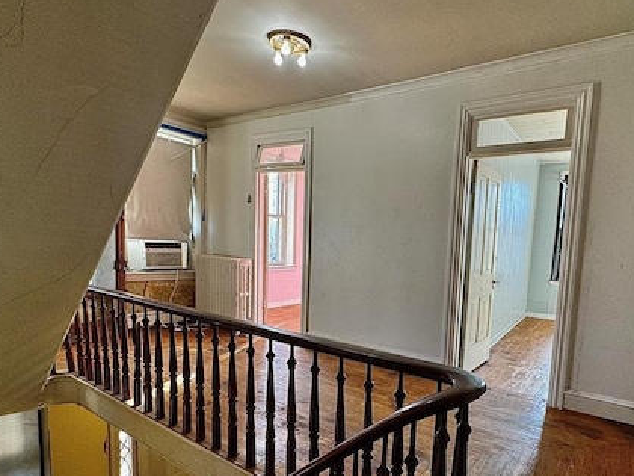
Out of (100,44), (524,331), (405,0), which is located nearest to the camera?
(100,44)

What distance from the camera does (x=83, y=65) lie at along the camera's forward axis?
131 centimetres

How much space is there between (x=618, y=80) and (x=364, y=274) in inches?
96.7

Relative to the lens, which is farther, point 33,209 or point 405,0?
point 405,0

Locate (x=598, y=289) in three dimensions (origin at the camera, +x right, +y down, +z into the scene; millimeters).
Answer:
(1922, 347, 2443)

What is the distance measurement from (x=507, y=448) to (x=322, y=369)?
181 cm

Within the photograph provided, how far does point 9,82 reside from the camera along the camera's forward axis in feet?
4.09

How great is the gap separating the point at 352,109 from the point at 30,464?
4459 mm

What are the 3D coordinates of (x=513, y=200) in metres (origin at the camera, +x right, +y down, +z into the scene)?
(2.53, -0.47, 4.85)

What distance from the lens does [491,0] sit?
88.1 inches

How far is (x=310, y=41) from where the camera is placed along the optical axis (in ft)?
9.73

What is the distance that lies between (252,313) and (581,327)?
3.60 metres

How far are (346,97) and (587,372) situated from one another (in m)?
3.14

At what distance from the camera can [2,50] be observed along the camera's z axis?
1.18 m

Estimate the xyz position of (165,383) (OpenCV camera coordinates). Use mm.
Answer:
(-1225, 1223, 3430)

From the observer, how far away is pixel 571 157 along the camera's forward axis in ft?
8.64

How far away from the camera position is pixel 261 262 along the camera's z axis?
501cm

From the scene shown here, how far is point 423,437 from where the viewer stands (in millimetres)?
2249

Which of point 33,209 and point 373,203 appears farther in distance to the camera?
point 373,203

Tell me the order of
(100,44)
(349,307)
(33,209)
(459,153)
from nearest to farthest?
(100,44) < (33,209) < (459,153) < (349,307)

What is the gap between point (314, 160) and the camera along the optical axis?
168 inches

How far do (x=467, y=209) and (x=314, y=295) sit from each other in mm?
1844
